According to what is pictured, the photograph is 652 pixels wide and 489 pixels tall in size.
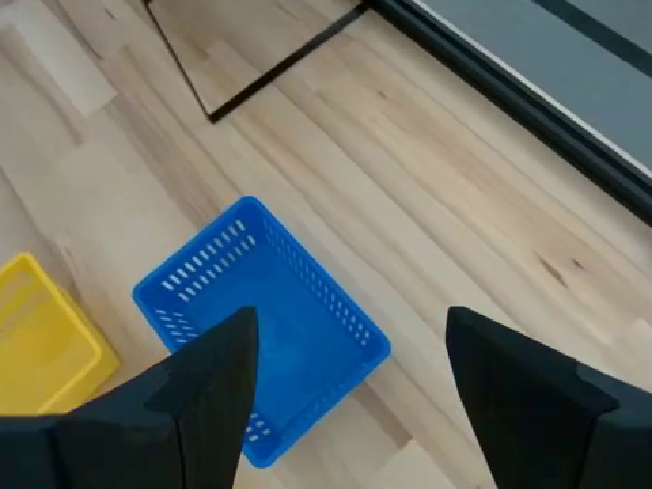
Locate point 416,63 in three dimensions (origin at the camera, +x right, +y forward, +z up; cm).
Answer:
(8.6, 42.5, 17.4)

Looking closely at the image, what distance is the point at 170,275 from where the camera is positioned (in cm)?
32.4

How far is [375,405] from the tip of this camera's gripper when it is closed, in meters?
0.241

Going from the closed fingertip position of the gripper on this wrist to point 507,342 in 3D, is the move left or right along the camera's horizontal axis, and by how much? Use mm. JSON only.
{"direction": "right", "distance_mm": 26}

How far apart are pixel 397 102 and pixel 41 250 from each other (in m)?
0.353

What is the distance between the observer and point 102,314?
36.7 centimetres

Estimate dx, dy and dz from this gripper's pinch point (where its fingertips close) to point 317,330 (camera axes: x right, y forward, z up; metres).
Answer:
(-0.015, 0.237, -0.049)

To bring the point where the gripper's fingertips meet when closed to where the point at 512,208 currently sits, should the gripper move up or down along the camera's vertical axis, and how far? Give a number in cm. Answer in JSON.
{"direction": "up", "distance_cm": 4.9}

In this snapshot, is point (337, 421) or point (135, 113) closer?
point (337, 421)

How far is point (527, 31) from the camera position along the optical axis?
4.696 ft

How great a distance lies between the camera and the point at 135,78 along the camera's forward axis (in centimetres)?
45.0

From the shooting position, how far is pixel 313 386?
1.095 feet

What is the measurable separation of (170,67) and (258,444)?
1.224ft

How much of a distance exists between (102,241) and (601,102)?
1.443 meters

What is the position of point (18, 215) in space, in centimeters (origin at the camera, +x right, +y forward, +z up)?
(-29.1, 40.7, 2.7)

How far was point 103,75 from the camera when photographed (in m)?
0.455

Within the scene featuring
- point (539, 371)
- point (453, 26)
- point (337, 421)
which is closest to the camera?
point (539, 371)

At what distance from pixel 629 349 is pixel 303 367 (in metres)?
0.241

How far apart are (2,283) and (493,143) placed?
0.416 meters

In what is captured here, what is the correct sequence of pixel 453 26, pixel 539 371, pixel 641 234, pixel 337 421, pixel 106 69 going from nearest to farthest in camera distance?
pixel 539 371 → pixel 337 421 → pixel 641 234 → pixel 453 26 → pixel 106 69

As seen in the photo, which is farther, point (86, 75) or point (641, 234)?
point (86, 75)

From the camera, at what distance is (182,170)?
0.407 m

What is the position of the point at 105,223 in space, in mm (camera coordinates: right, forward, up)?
(-201, 396, 19)

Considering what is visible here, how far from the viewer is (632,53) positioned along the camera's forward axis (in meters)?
1.372

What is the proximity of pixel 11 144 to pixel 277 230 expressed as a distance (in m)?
0.318

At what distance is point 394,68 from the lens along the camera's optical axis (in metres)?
0.425

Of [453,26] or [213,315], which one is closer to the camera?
[213,315]
